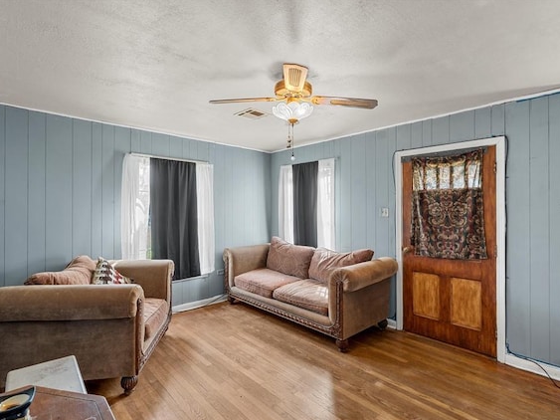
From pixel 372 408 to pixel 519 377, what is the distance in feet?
4.77

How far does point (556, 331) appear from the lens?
254 centimetres

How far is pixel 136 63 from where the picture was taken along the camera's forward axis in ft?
7.02

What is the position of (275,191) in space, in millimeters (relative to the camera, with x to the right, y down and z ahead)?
(-83, -325, 5379)

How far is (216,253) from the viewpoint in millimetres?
4678

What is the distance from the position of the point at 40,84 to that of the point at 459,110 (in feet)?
12.7

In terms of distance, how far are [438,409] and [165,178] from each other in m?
3.80

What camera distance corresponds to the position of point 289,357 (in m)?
2.92

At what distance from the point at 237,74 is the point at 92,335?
2.23 metres

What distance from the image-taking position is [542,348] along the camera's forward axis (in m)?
2.61

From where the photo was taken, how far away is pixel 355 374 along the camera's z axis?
2606 millimetres

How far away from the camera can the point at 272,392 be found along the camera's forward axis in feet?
7.75

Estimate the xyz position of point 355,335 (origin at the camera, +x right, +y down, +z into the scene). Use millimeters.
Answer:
(864, 1434, 3416)

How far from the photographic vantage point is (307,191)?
15.4 feet

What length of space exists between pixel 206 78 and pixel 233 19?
79cm

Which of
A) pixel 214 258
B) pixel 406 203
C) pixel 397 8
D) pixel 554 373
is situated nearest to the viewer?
pixel 397 8

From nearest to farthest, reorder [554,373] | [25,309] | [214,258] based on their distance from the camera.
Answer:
[25,309] → [554,373] → [214,258]

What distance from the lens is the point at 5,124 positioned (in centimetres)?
301

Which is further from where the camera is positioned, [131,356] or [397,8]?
[131,356]

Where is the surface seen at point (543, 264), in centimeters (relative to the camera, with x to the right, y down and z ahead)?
(234, 48, 262)

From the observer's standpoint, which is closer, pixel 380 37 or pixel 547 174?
pixel 380 37

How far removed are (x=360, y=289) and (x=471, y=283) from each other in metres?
1.12
